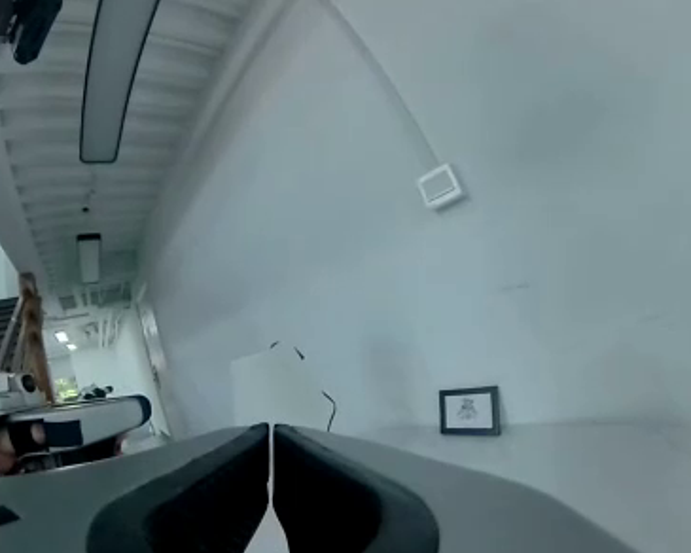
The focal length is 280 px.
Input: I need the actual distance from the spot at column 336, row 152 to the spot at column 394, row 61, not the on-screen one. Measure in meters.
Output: 0.313
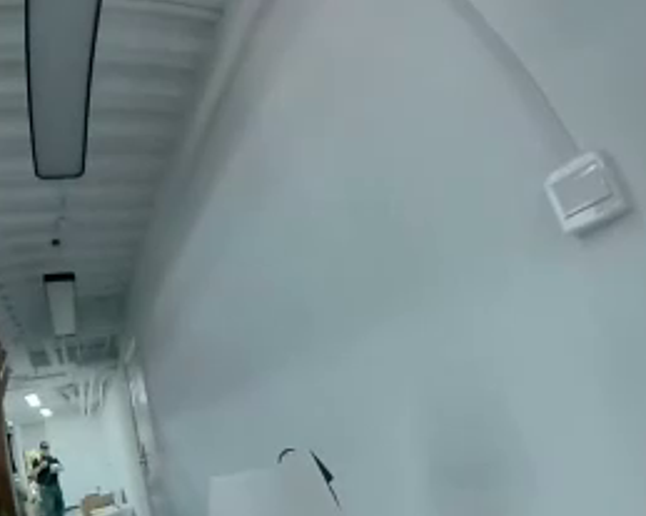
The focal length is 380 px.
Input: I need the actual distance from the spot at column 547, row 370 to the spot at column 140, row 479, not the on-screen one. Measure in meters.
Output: 3.919
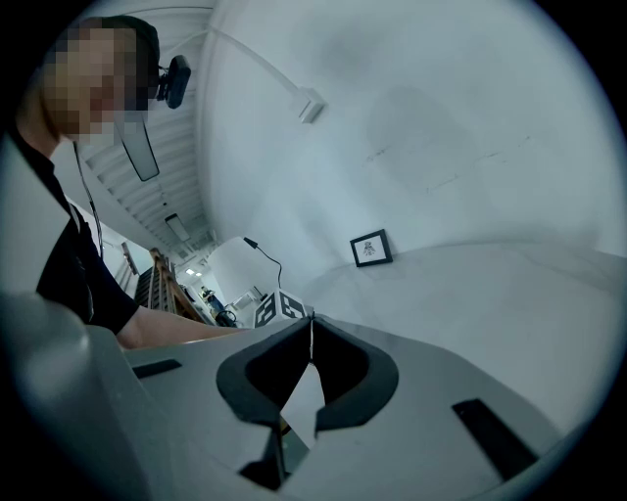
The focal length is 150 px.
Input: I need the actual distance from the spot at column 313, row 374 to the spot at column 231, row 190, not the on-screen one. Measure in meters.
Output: 1.361
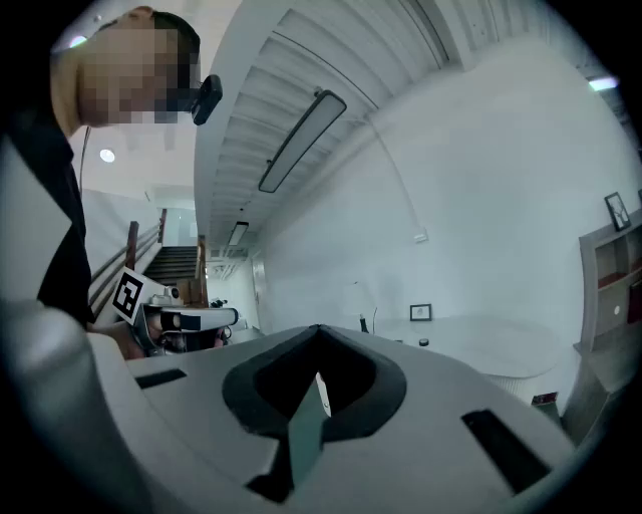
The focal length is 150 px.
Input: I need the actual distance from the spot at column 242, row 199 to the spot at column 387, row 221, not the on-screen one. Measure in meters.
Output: 2.151
